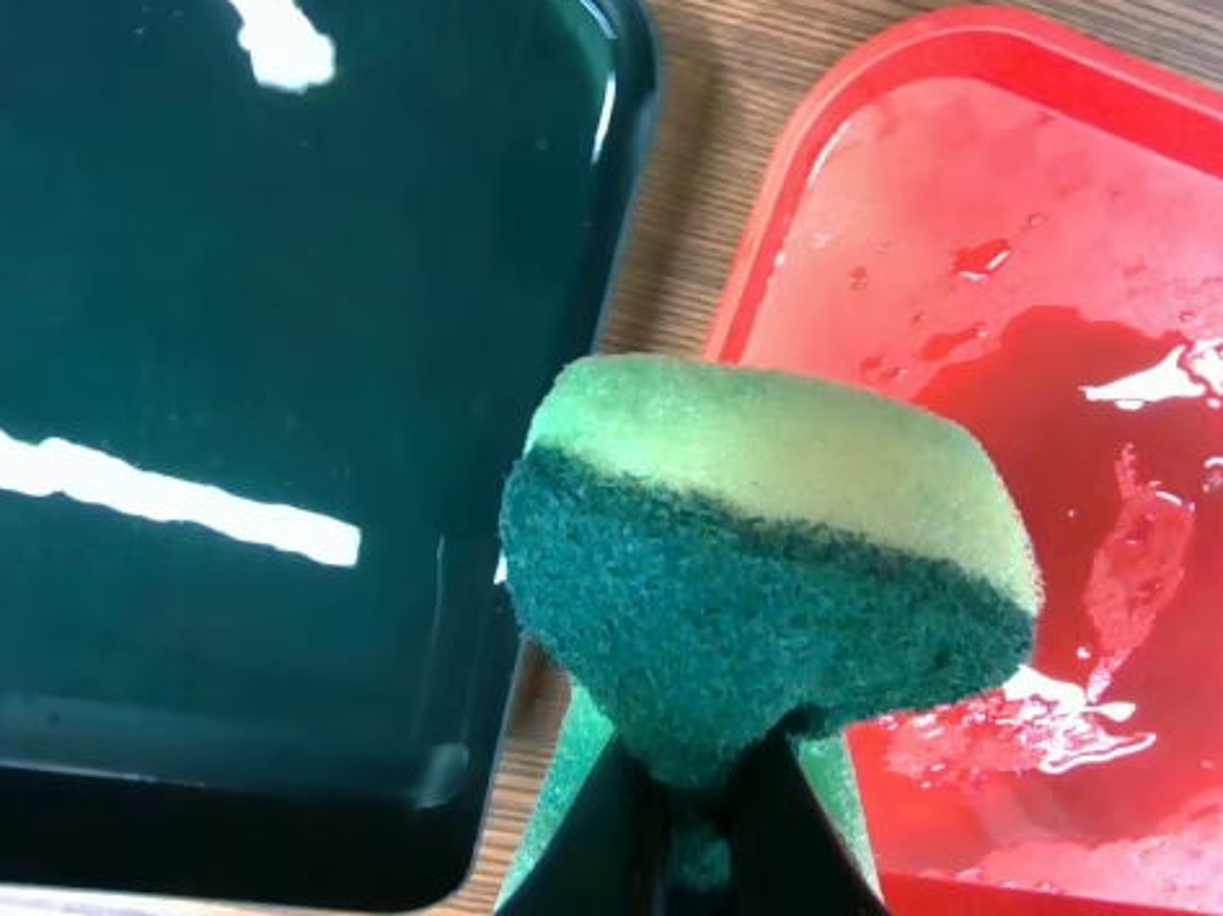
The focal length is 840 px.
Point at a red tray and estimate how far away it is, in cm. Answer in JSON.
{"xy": [1058, 252], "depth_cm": 22.4}
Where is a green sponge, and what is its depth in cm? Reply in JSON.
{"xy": [771, 575], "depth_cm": 7.4}
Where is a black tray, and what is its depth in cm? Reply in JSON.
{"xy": [239, 285], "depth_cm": 20.5}
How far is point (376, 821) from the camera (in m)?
0.277
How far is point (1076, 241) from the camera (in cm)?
22.4
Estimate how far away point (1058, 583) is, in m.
0.275
